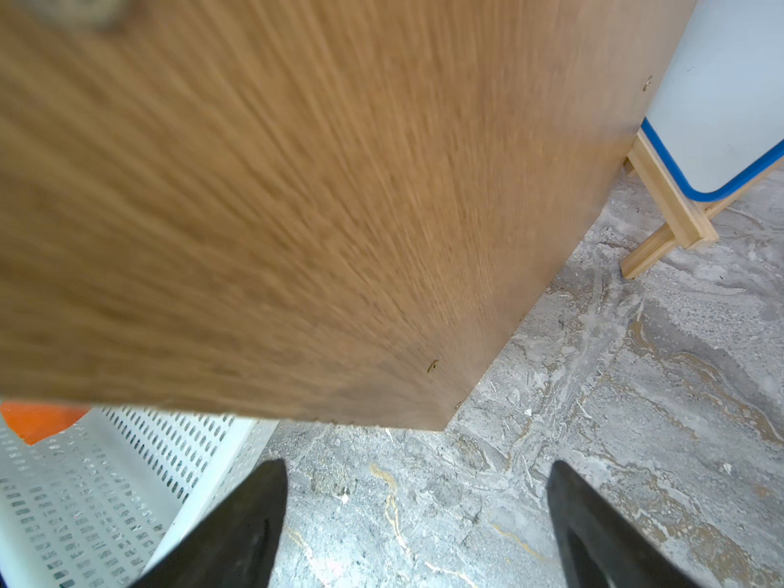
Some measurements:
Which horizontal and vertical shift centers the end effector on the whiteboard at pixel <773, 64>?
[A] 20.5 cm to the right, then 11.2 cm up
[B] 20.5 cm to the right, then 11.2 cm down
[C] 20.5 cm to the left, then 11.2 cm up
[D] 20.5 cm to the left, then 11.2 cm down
[A] 20.5 cm to the right, then 11.2 cm up

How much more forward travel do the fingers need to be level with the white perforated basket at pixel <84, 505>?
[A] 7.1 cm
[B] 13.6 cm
[B] 13.6 cm

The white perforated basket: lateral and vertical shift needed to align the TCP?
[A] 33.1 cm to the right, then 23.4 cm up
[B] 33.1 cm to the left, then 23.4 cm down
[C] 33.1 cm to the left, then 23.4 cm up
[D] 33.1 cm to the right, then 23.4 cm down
[B] 33.1 cm to the left, then 23.4 cm down

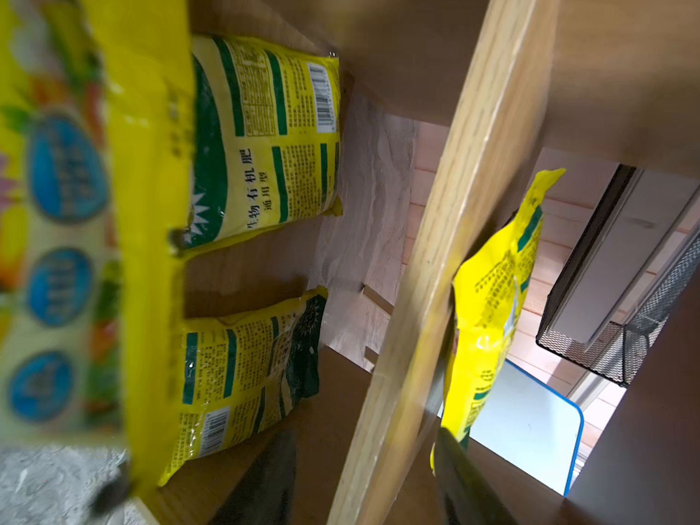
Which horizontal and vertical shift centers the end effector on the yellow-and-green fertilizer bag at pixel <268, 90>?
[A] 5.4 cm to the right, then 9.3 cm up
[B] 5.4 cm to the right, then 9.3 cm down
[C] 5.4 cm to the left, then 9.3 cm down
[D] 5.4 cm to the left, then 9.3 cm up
[D] 5.4 cm to the left, then 9.3 cm up

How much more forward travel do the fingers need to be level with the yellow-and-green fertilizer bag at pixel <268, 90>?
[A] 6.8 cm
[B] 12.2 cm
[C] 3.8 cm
[B] 12.2 cm

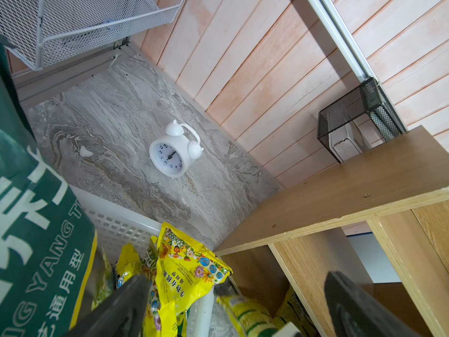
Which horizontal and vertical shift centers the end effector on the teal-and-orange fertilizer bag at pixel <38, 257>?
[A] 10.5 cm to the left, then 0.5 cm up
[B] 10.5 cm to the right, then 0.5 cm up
[A] 10.5 cm to the left, then 0.5 cm up

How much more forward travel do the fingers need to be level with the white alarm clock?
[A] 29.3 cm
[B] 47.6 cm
[A] 29.3 cm

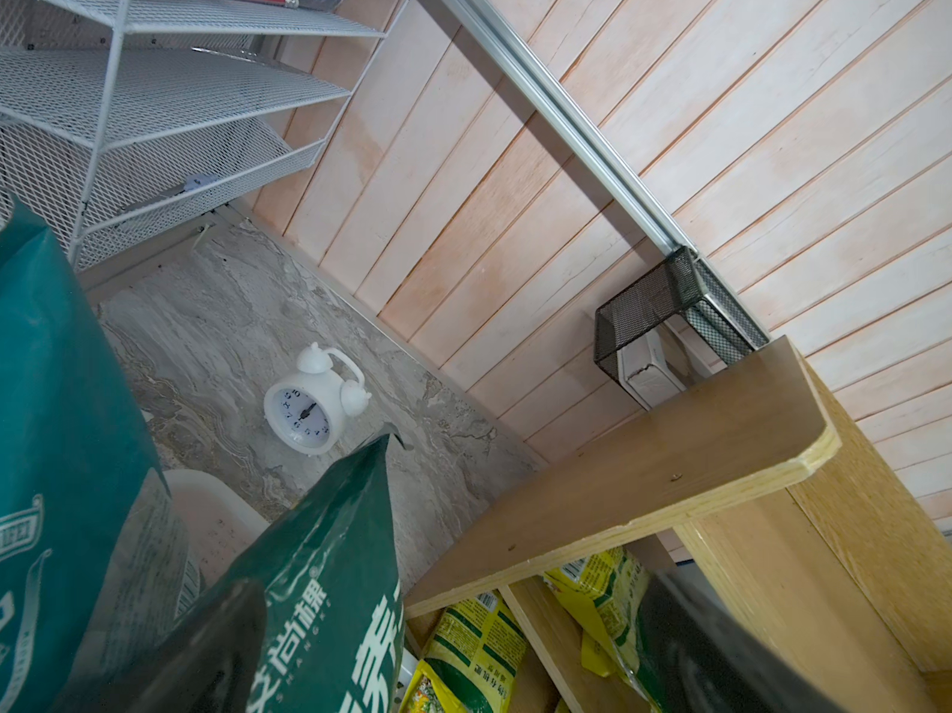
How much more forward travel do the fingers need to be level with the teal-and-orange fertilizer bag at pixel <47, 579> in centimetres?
1.4 cm.

